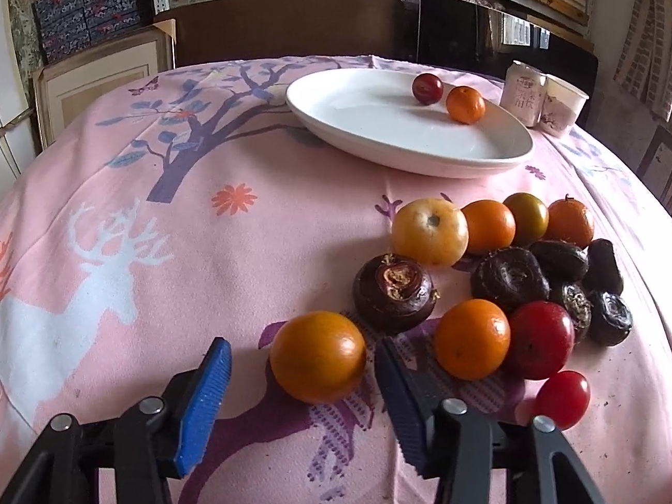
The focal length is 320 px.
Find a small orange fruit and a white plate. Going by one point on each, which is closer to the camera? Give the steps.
Small orange fruit: pixel (319, 351), depth ≈ 11.0 cm
White plate: pixel (368, 113), depth ≈ 31.2 cm
Comparison: 11.0 < 31.2
Closer to the camera: small orange fruit
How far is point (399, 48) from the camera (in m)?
0.93
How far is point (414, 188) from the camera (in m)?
0.23
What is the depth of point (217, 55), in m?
0.92
